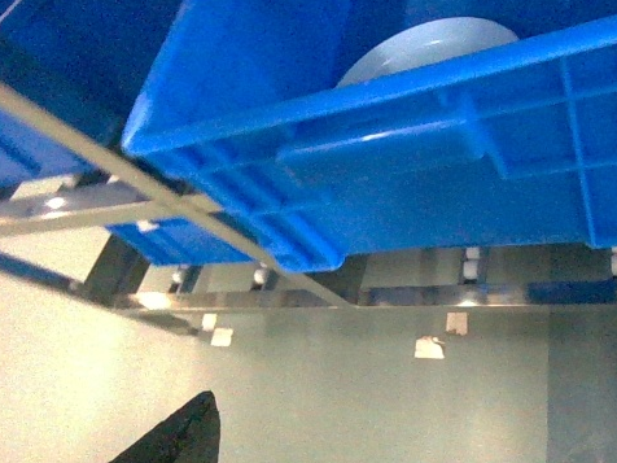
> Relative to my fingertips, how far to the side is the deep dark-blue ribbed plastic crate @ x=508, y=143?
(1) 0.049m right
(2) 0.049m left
1
